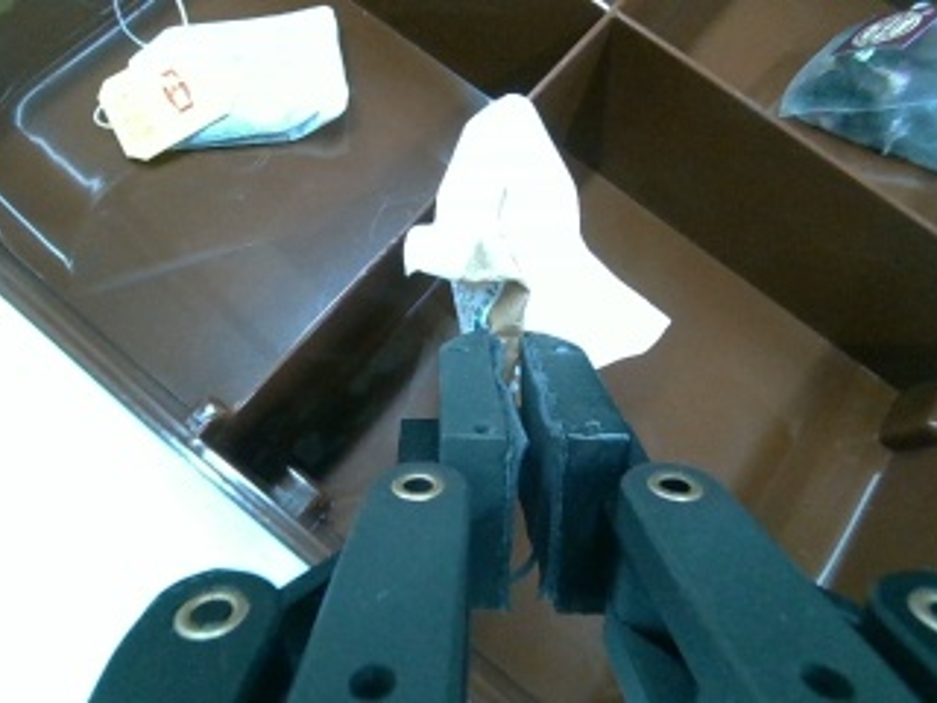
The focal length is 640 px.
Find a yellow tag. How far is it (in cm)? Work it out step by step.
Position in the image: (159, 98)
Edges: (111, 127), (214, 71)
Apparent size = √((214 − 111)² + (127 − 71)²) = 117 px
Physical size ≈ 3.1 cm
Depth = focal length × physical size / apparent size = 640 × 3.1 / 117 = 17.0 cm
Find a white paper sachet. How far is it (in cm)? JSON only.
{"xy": [499, 238], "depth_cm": 10.3}
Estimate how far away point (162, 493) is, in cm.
15.0
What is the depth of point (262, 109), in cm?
17.2
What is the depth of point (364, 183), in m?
0.176
